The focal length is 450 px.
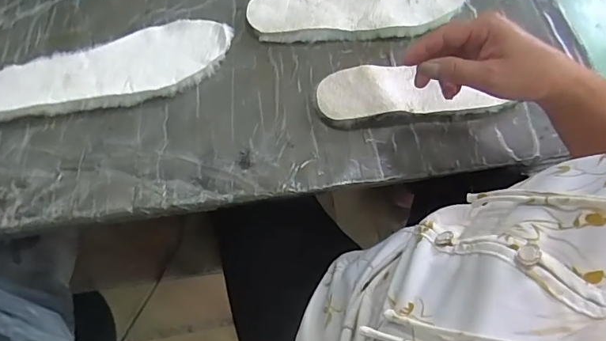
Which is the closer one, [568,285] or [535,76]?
[568,285]

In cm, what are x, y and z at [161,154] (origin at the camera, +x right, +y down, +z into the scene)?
(-15.4, -1.9, 50.2)

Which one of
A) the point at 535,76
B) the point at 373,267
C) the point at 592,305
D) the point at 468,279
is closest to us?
the point at 592,305

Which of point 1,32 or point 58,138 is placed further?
point 1,32

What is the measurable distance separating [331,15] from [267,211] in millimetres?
260

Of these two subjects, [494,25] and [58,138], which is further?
[58,138]

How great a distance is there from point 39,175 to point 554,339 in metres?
0.491

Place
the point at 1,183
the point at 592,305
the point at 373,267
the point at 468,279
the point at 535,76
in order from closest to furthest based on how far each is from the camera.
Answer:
the point at 592,305
the point at 468,279
the point at 535,76
the point at 373,267
the point at 1,183

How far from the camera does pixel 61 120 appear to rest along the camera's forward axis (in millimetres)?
522

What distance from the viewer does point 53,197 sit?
481 mm

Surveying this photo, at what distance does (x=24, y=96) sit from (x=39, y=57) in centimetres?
7.3

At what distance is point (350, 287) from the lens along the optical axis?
442 mm

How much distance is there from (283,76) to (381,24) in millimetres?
140

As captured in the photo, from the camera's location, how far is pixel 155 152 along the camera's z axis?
504mm

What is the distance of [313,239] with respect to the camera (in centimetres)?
56.2

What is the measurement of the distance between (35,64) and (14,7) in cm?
12.5

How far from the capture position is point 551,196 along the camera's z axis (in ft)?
0.861

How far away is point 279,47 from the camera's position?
56.4cm

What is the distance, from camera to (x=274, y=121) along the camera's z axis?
518 mm

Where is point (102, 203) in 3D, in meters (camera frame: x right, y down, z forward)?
(-0.205, 0.032, 0.476)

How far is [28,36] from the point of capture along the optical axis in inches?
22.72

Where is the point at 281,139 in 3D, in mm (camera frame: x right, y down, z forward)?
(-24, -36, 513)

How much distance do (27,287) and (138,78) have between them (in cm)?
38.9
